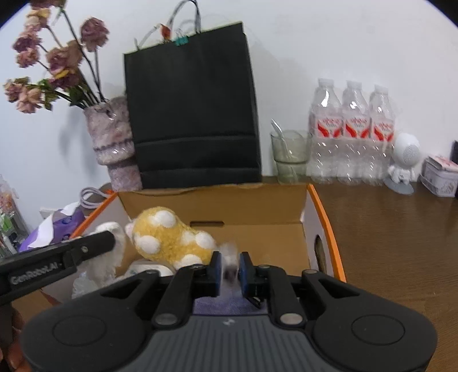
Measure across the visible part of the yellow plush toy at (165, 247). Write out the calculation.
True span ≈ 5.4 cm
Edges: (156, 262), (182, 221)
Span in pixels = √((182 − 156)² + (262 − 221)²) = 49 px
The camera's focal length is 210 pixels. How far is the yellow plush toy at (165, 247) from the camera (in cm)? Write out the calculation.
Depth = focal length × true span / span in pixels = 210 × 5.4 / 49 = 23.1 cm
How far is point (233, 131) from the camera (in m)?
0.35
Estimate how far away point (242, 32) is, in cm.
24.8
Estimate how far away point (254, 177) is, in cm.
38.9
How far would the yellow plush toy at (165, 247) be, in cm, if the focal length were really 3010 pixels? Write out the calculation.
Depth = focal length × true span / span in pixels = 3010 × 5.4 / 49 = 331.7 cm
